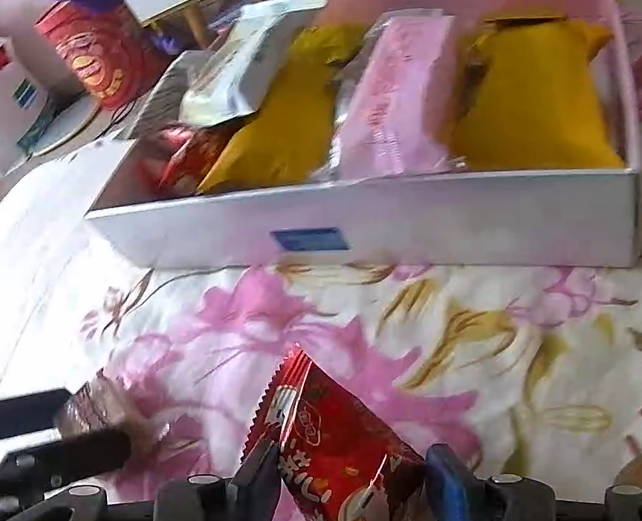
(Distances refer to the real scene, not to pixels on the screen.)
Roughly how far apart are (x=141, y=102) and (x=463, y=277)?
4.408ft

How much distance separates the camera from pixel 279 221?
8.61 inches

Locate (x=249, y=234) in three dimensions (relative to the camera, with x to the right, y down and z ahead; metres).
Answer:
(-0.030, -0.011, 0.234)

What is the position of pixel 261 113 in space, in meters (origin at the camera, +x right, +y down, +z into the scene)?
(-0.026, -0.064, 0.235)

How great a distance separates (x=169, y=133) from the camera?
0.836ft

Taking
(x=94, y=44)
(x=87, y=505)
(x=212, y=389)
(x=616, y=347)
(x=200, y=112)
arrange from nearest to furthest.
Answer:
1. (x=87, y=505)
2. (x=616, y=347)
3. (x=212, y=389)
4. (x=200, y=112)
5. (x=94, y=44)

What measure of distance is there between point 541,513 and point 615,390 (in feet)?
0.307

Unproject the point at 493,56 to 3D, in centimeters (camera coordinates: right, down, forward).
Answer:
(6.9, -8.6, 20.9)

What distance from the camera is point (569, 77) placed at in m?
0.192

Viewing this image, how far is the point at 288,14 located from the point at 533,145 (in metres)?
0.132

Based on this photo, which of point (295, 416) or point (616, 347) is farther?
point (616, 347)

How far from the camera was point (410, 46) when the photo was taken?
0.203 m

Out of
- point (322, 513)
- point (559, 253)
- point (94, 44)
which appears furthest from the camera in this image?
point (94, 44)

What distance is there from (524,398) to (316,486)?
0.258ft

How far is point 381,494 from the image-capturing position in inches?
4.76

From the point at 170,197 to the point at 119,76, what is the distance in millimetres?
1291

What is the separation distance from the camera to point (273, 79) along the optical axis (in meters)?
0.245

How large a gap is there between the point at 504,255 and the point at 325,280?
76 mm

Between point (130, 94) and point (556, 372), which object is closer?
point (556, 372)

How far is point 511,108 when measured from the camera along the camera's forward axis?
0.192m

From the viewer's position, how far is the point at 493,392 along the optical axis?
0.555 feet

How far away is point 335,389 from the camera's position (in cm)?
13.9

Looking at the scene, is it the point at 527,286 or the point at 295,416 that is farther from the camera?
the point at 527,286
